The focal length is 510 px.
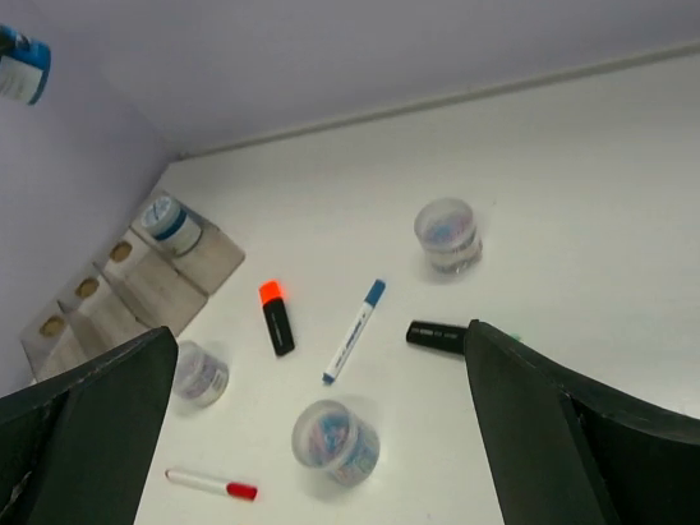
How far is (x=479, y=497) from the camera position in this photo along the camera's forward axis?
1.238 ft

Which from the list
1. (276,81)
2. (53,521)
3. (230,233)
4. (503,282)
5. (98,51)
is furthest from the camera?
(98,51)

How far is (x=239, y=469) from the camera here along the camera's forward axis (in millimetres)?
494

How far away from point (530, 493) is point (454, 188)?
0.508 metres

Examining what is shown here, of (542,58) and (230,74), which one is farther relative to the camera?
(230,74)

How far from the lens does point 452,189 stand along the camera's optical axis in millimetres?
584

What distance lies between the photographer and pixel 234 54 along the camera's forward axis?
783 mm

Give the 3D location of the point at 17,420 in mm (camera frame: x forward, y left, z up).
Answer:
(77, 53, -25)

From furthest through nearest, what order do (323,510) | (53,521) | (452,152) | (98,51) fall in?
(98,51) > (452,152) > (323,510) > (53,521)

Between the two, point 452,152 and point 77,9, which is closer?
point 452,152

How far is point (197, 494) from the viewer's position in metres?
0.500

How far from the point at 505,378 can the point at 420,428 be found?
33.8 centimetres

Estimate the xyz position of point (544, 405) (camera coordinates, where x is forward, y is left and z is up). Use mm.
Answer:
(93, -36, -26)

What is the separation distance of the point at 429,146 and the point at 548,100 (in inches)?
5.81

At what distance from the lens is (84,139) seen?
88.2cm

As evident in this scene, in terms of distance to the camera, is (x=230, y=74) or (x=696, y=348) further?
(x=230, y=74)

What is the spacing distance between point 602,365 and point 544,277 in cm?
9.7

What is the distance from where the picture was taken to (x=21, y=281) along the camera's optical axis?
0.790 m

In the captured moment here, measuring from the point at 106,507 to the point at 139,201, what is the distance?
3.135 ft

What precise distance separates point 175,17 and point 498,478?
2.695ft

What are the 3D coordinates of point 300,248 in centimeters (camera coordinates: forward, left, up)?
(65.2, 6.4, 1.8)

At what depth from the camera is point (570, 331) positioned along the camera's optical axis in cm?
42.1

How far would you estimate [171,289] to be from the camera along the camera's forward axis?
0.733 m
